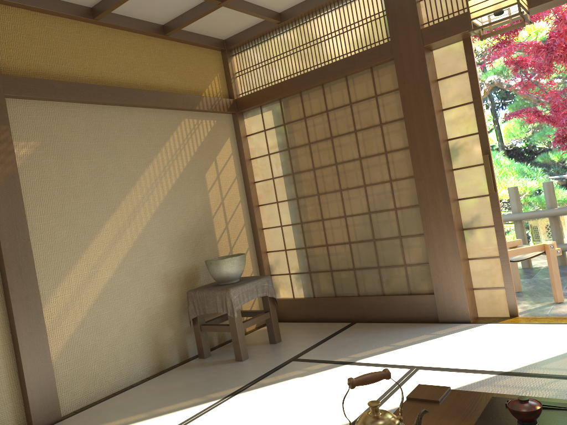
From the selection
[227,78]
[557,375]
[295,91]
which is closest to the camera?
[557,375]

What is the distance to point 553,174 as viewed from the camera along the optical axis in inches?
353

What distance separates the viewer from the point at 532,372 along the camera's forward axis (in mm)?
2756

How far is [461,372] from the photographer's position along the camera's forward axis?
9.61ft

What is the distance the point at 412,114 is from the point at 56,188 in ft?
9.20

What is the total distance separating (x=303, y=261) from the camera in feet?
16.2

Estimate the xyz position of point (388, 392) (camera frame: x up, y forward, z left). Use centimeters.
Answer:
(-103, 282, -60)

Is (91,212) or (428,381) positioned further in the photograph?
(91,212)

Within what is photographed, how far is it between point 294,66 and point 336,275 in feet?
6.74

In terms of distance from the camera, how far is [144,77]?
4.33m

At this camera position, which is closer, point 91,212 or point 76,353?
point 76,353

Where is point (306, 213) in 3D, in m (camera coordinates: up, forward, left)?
(-0.01, 4.85, -0.23)

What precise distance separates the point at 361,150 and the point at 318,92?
2.31 feet

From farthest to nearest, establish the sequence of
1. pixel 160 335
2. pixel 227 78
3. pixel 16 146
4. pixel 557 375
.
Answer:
1. pixel 227 78
2. pixel 160 335
3. pixel 16 146
4. pixel 557 375

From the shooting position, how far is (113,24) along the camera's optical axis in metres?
4.07

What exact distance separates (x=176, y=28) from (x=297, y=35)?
1.12 m

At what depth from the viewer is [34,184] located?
3.45 metres

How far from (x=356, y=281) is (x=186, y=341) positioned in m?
1.63

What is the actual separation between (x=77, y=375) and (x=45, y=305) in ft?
1.84

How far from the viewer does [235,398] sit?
123 inches

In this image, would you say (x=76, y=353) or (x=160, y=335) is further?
(x=160, y=335)

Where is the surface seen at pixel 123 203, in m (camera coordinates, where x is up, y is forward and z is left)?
(0.07, 4.00, 1.30)

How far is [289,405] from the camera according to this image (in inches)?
113
